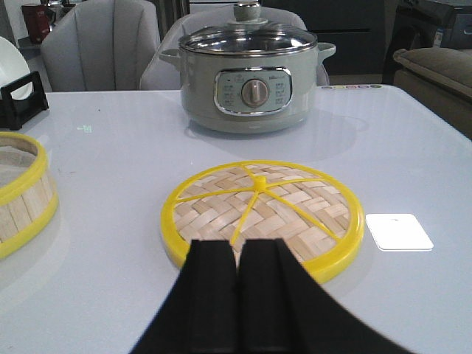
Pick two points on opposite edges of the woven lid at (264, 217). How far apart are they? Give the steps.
Actual size ≈ 21.3 cm
Edges: (164, 206), (363, 229)
Size in pixels = √((363 - 164)² + (229 - 206)²) = 200 px
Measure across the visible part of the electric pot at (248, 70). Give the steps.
Actual size ≈ 25.7 cm
Edges: (181, 37), (309, 108)
Size in pixels = √((309 - 181)² + (108 - 37)²) = 146 px
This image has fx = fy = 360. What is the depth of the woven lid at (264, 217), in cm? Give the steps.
Depth = focal length × actual size / size in pixels = 360 × 21.3 / 200 = 38.3 cm
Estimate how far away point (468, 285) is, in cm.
32.4
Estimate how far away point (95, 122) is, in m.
0.695
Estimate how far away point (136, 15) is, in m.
1.396
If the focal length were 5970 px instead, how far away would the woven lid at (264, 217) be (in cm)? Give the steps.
Depth = focal length × actual size / size in pixels = 5970 × 21.3 / 200 = 635.8 cm
